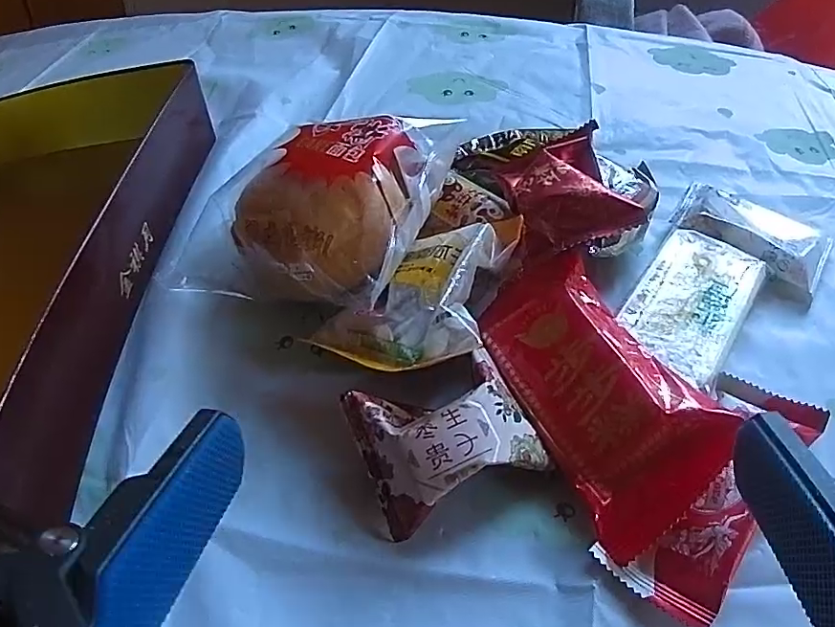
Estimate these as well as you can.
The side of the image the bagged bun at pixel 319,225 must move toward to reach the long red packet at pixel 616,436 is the right.
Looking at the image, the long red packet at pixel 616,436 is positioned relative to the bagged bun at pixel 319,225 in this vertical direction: down.
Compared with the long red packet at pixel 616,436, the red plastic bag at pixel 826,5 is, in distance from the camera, farther.
